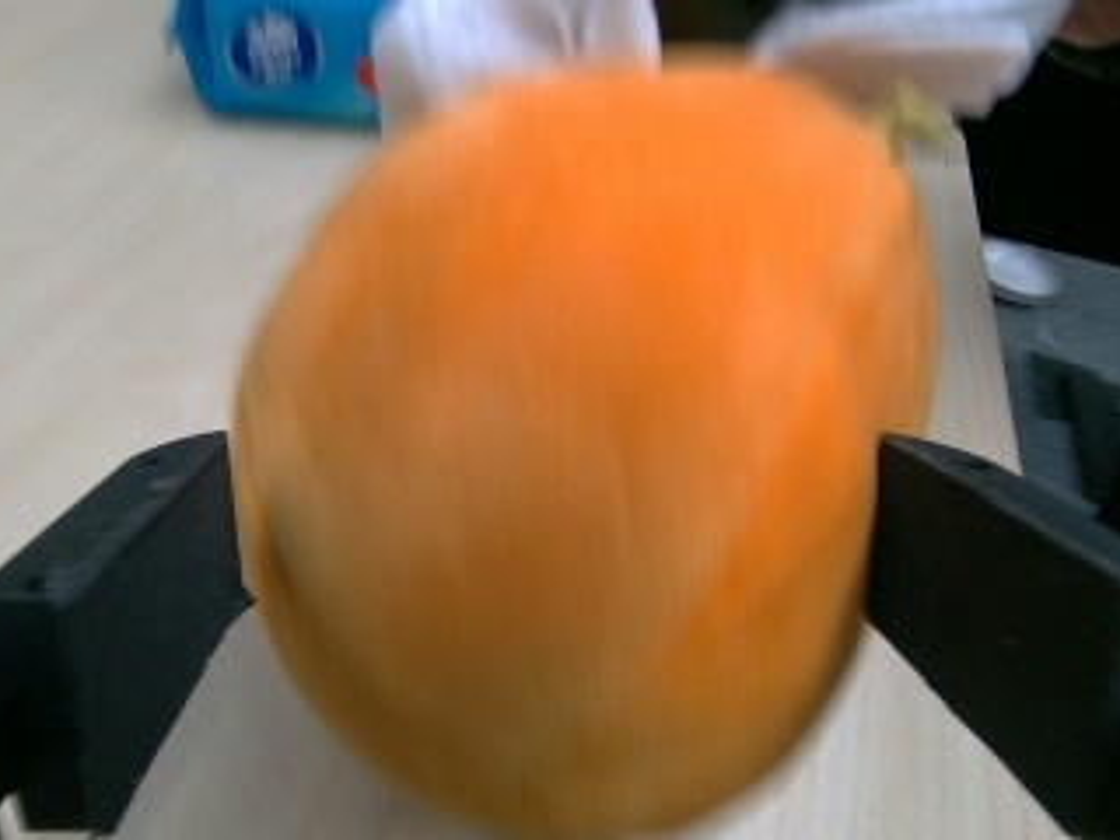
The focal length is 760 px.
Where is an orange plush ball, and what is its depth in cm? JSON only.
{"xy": [589, 362], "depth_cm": 8.2}
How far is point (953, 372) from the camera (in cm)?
25.3
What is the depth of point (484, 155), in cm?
9.7
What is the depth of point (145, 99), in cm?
31.9
